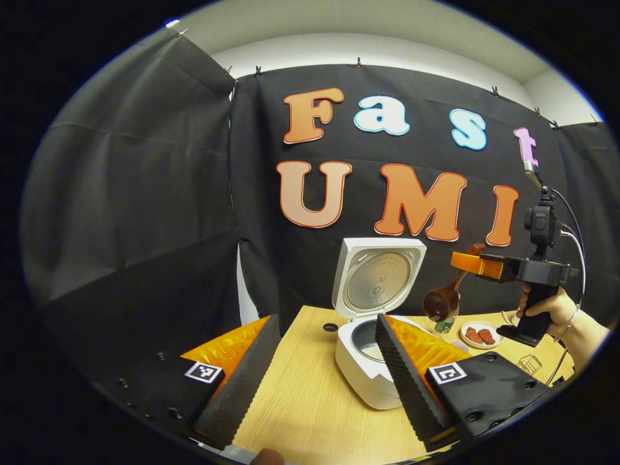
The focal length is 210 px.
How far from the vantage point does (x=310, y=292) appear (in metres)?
0.937

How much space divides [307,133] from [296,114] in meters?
0.130

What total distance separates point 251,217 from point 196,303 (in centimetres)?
49.7

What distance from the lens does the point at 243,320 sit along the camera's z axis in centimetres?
104.0

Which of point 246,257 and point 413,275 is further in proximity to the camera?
point 246,257

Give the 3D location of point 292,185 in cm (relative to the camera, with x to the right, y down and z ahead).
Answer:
(-7.3, -22.3, 83.3)

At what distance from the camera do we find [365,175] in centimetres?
73.3

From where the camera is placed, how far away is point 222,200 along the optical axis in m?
0.830

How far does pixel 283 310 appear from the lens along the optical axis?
105.3cm

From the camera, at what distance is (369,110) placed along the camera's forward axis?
2.269 feet

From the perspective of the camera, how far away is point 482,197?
0.615 m

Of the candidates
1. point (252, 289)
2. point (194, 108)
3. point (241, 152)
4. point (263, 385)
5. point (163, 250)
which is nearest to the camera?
point (263, 385)

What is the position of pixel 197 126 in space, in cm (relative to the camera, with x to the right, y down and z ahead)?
(-45.7, -47.4, 63.3)

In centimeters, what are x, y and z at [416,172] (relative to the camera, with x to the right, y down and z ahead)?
(40.0, -26.2, 67.4)

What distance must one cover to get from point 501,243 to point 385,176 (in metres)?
0.637

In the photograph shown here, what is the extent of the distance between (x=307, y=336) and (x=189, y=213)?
634 mm

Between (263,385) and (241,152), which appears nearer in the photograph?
(263,385)

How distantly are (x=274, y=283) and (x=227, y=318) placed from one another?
0.323 metres

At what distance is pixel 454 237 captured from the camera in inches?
26.55

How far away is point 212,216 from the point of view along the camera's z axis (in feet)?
2.500

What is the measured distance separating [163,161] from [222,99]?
0.554m

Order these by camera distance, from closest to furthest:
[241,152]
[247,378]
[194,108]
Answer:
[247,378]
[194,108]
[241,152]

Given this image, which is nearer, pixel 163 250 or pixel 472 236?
pixel 163 250
